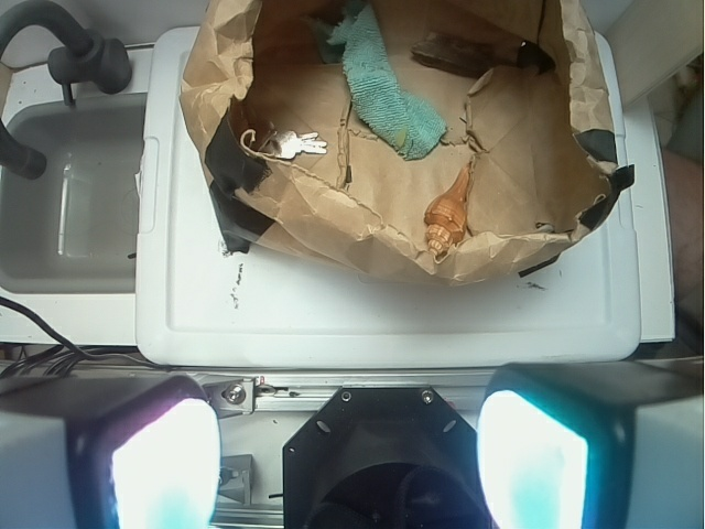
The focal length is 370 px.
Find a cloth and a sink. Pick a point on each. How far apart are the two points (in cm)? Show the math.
Cloth: at (386, 88), depth ≈ 28.0 cm
Sink: at (66, 265), depth ≈ 31.0 cm
Offset across the image ≈ 31.1 cm
Depth offset = 31.0 − 28.0 = 3.0 cm
Distance = √(offset across the image² + depth offset²) = √(31.1² + 3.0²) = 31.2 cm
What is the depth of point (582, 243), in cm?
28.8
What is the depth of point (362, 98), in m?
0.283
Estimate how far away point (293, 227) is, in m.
0.190
